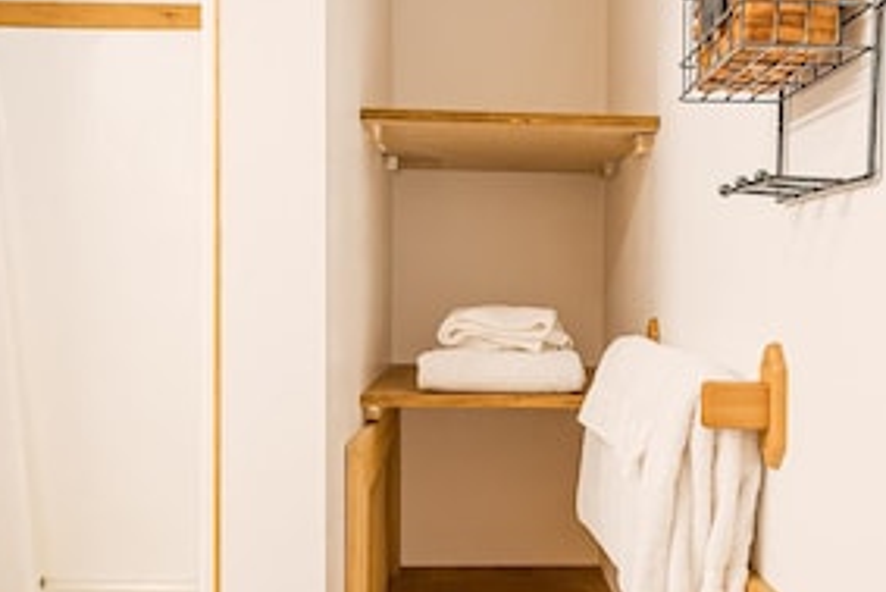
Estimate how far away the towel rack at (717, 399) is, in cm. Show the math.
Endpoints: (651, 318), (778, 467)
Real span ≈ 20.9 cm
Apparent span = √((778 - 651)² + (467 - 318)²) = 196 px
Focal length ≈ 830 px
Distance = focal length × real span / apparent span = 830 × 20.9 / 196 = 88.5 cm
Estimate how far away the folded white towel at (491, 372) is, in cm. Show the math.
Endpoints: (415, 369), (586, 370)
Real span ≈ 30.2 cm
Apparent span = √((586 - 415)² + (370 - 369)²) = 171 px
Distance = focal length × real span / apparent span = 830 × 30.2 / 171 = 146.6 cm
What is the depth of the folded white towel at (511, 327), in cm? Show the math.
Endpoints: (436, 330), (570, 337)
Real span ≈ 24.5 cm
Apparent span = √((570 - 436)² + (337 - 330)²) = 134 px
Distance = focal length × real span / apparent span = 830 × 24.5 / 134 = 151.8 cm
